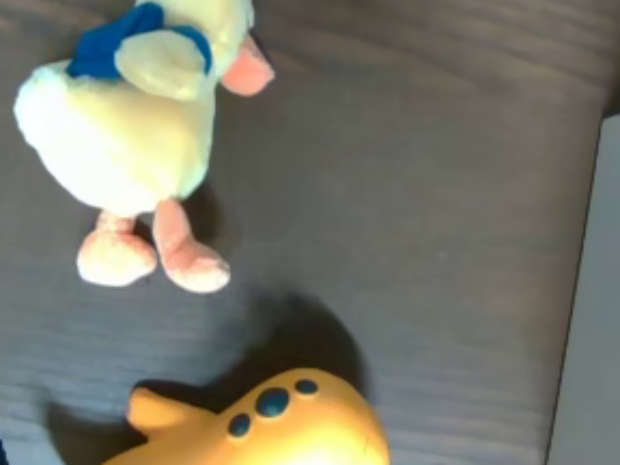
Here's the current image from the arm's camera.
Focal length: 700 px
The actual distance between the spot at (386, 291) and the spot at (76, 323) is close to 14.2 cm.
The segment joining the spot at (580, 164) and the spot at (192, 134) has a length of 19.9 cm.
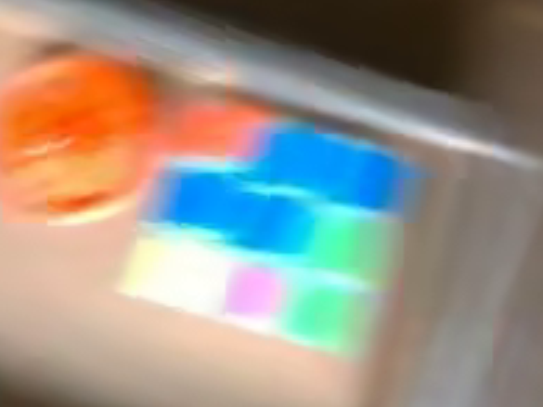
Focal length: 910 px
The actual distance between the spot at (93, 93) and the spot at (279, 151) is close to 7.0 cm.
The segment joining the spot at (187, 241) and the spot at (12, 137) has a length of 7.4 cm.
